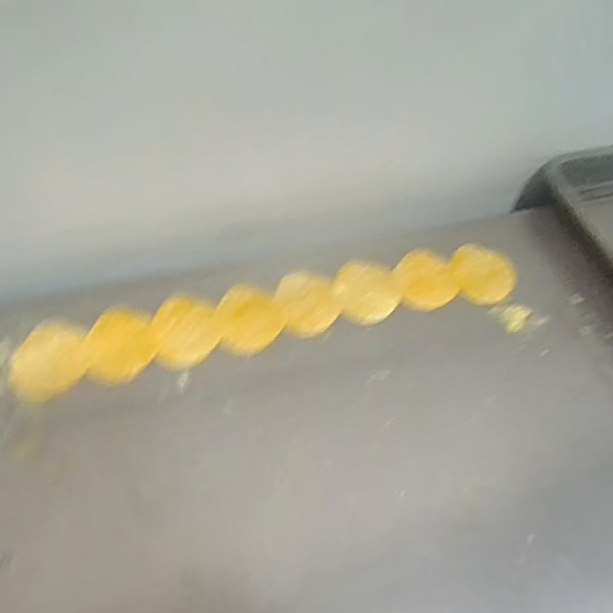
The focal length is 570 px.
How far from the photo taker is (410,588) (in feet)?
1.628

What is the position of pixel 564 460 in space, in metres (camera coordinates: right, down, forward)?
(0.255, 0.152, 0.558)

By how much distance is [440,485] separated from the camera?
21.44 inches

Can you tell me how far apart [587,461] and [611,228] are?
62.4 centimetres

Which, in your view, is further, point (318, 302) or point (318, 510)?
point (318, 302)

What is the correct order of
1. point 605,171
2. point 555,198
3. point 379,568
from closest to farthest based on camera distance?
point 379,568 < point 555,198 < point 605,171

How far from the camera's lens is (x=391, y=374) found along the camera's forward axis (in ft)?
1.995

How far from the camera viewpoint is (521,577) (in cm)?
50.3

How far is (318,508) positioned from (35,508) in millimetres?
256

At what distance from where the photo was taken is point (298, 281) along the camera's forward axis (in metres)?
0.671

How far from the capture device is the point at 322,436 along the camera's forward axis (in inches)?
22.35

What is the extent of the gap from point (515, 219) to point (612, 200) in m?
0.340

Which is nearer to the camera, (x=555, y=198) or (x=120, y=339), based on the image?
(x=120, y=339)

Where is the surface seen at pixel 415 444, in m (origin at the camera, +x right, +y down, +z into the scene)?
(0.109, 0.138, 0.566)

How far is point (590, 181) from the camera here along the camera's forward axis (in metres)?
1.054

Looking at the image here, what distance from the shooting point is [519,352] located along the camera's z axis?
62.7 cm

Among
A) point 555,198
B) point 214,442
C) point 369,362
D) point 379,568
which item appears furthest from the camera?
point 555,198

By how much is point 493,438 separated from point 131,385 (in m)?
0.374

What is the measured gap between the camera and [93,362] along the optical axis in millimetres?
599

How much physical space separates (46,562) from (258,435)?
21.4 centimetres

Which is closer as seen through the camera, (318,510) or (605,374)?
(318,510)

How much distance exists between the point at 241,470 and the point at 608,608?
344mm

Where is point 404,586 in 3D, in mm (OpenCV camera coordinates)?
(86, 246, 497)
